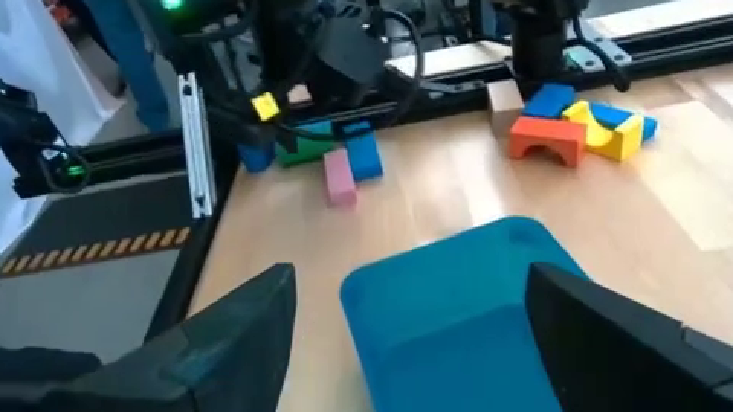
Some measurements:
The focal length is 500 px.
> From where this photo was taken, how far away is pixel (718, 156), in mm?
398 mm
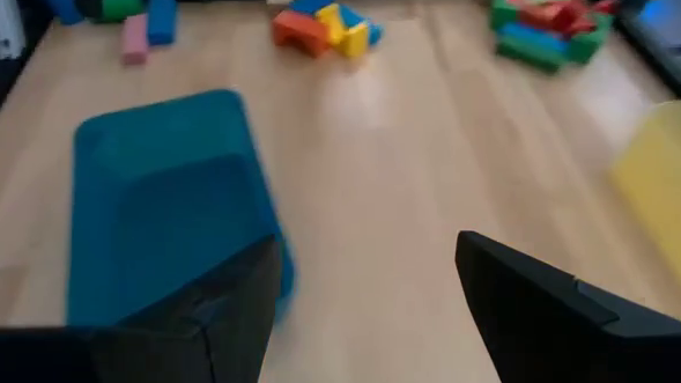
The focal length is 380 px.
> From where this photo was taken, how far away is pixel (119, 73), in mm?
404 mm
